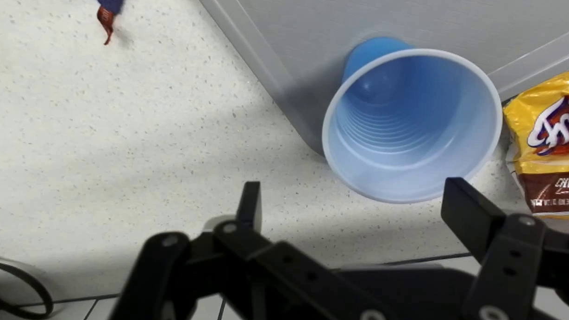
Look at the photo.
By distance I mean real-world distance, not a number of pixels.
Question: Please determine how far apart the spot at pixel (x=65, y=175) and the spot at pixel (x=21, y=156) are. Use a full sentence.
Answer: The Euclidean distance from the spot at pixel (x=65, y=175) to the spot at pixel (x=21, y=156) measures 47 mm.

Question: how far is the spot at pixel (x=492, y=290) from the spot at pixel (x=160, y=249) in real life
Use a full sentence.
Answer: From the spot at pixel (x=160, y=249) to the spot at pixel (x=492, y=290) it is 88 mm.

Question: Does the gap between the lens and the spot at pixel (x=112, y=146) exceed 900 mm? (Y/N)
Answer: N

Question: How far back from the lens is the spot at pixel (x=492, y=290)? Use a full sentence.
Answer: The camera sees the spot at pixel (x=492, y=290) at a depth of 75 mm.

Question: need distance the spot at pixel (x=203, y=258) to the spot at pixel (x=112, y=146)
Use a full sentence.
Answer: distance from the spot at pixel (x=203, y=258) to the spot at pixel (x=112, y=146) is roughly 292 mm

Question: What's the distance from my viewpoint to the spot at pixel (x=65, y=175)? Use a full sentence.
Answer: In camera coordinates, the spot at pixel (x=65, y=175) has a depth of 377 mm.

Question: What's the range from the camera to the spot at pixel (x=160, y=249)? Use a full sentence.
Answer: As far as I can tell, the spot at pixel (x=160, y=249) is 102 mm from the camera.

